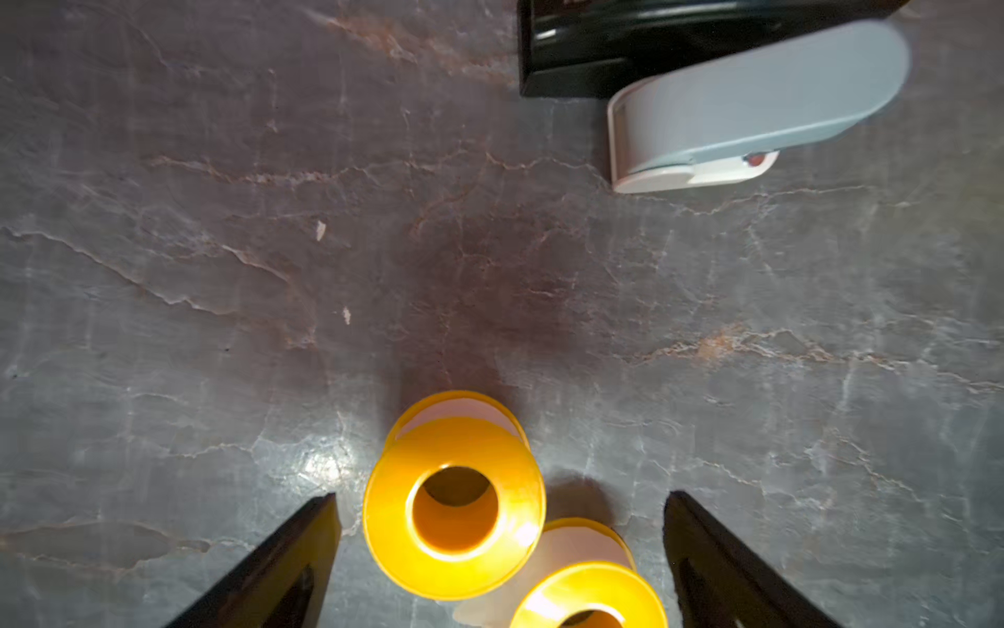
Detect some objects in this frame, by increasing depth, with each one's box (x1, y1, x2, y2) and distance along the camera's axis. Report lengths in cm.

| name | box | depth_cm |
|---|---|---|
| gray stapler | [607, 20, 910, 193] | 9.5 |
| black stapler | [518, 0, 907, 98] | 10.2 |
| yellow tape spool | [362, 391, 545, 601] | 11.2 |
| yellow tape spool | [510, 518, 668, 628] | 12.0 |

